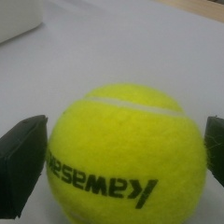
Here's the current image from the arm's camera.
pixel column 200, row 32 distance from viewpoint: 22 centimetres
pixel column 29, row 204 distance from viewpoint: 11 centimetres
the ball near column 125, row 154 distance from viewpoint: 6 centimetres
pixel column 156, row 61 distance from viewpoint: 19 centimetres
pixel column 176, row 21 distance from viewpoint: 24 centimetres
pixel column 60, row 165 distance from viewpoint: 6 centimetres
